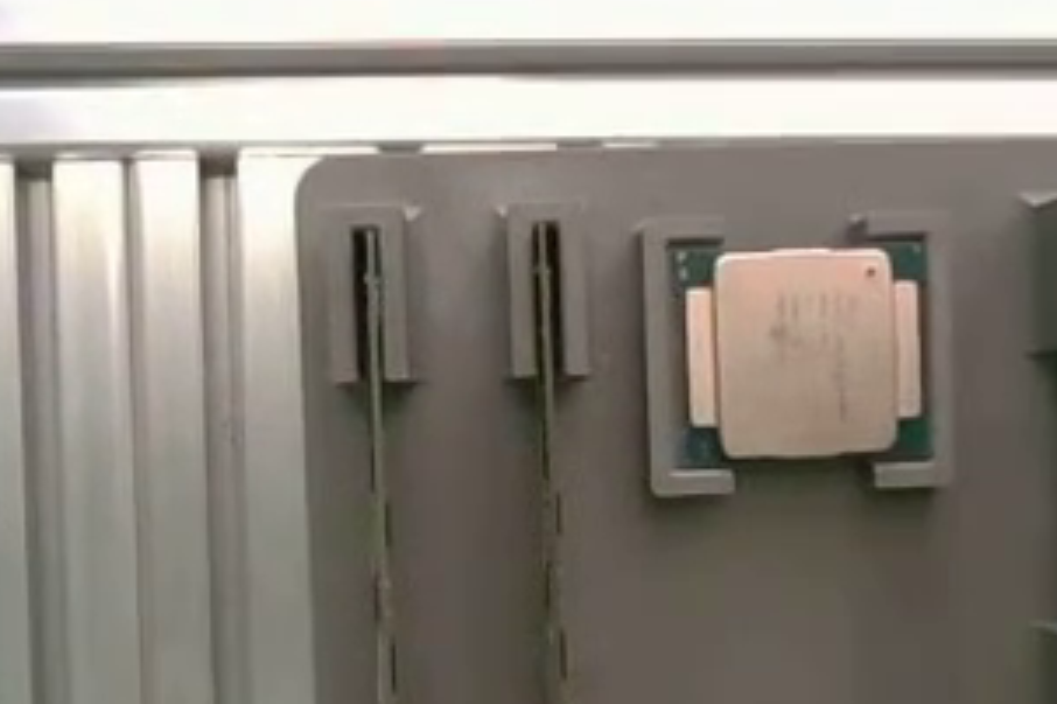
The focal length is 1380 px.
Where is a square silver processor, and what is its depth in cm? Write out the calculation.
Pixel: (803, 359)
Edges: (691, 353), (901, 353)
Span in the image = 901 - 691 = 210 px
Actual span ≈ 4.4 cm
Distance = focal length · actual span / span in the image = 1380 · 4.4 / 210 = 28.9 cm
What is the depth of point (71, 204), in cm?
30.4
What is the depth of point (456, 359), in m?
0.296
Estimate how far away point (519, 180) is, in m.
0.297
